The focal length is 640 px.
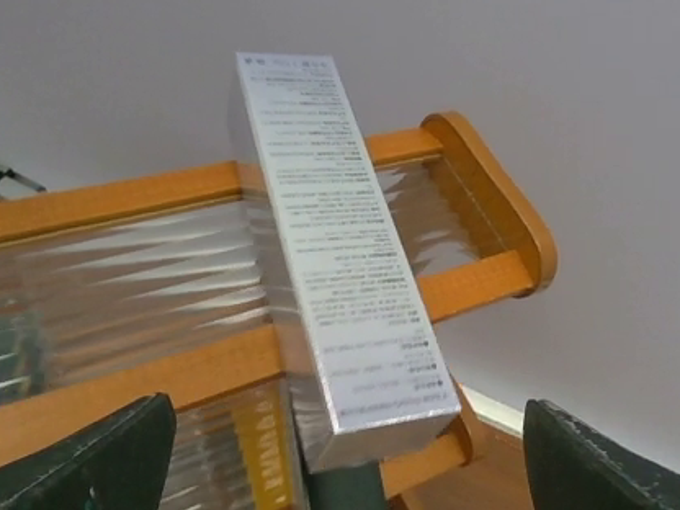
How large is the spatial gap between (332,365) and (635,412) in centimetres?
44.8

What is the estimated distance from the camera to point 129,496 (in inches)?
4.76

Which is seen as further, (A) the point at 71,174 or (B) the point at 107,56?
(A) the point at 71,174

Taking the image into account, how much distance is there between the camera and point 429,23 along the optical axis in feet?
1.227

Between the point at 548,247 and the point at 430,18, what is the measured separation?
0.538 ft

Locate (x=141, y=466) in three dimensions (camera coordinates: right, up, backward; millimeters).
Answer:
(-40, -43, -127)

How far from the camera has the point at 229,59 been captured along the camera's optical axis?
17.46 inches

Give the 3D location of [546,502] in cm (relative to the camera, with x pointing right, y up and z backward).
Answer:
(4.2, -5.0, -12.2)

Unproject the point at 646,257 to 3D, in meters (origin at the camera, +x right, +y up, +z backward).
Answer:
(0.211, -0.001, -0.427)

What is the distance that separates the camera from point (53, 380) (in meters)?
0.224

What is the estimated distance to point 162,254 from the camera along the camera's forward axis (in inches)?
10.33

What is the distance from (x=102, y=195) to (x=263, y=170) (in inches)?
2.82

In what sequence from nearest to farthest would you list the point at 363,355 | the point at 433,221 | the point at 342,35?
the point at 363,355
the point at 433,221
the point at 342,35

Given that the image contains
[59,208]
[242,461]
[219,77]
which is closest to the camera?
[59,208]

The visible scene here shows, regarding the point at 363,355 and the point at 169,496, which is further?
the point at 169,496

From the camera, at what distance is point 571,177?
0.407m

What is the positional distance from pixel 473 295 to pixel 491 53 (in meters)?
0.168

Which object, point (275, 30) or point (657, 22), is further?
point (275, 30)

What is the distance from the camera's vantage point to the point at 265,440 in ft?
1.166

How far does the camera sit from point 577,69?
35.9 cm

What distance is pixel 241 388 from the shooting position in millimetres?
231

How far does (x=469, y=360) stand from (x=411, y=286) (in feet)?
1.231

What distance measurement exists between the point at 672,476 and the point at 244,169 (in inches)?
8.45
